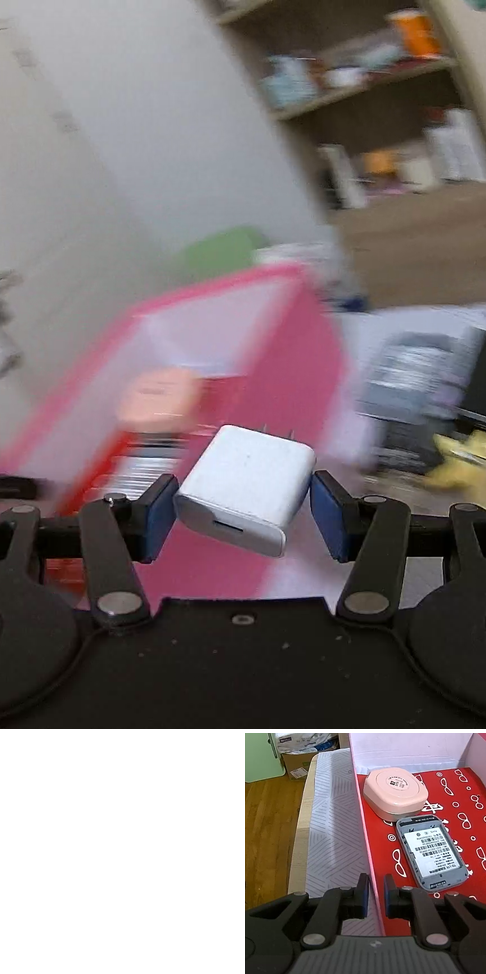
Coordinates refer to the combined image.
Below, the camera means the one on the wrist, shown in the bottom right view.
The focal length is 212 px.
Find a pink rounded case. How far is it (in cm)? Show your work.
Pixel: (395, 792)
Edge pixels: (370, 772), (416, 814)
Size in the image = √((416 - 370)² + (814 - 772)²) = 62 px
True size ≈ 8.1 cm
Depth = focal length · true size / size in the image = 212 · 8.1 / 62 = 27.7 cm
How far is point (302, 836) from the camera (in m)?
0.284
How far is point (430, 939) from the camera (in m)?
0.060
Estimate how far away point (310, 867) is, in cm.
25.6
